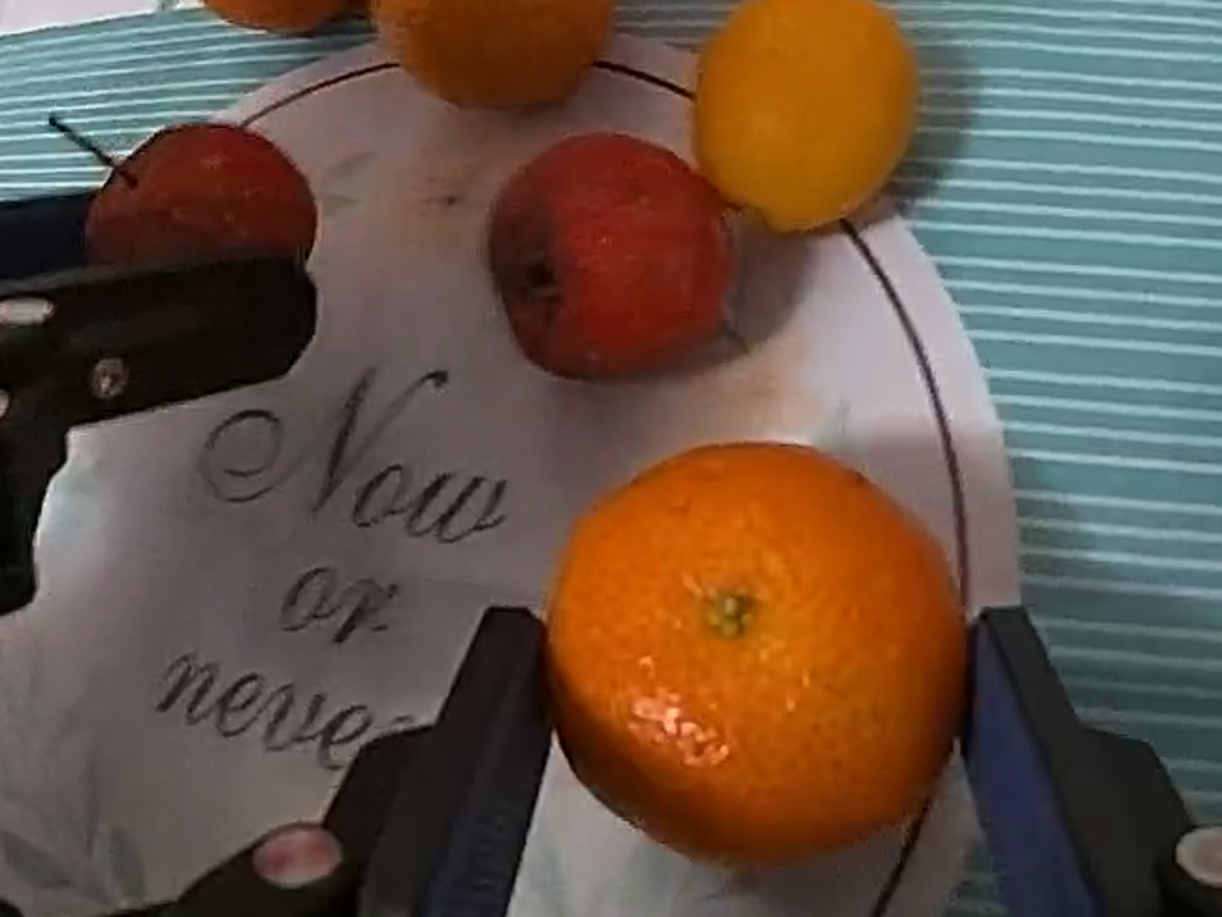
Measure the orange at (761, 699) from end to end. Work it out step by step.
Actual size ≈ 4.2 cm
Opposite edges: (741, 445), (774, 864)
Size in the image = √((774 − 741)² + (864 − 445)²) = 420 px
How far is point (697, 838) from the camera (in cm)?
10.3
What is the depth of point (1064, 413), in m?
0.151
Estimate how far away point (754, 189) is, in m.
0.153
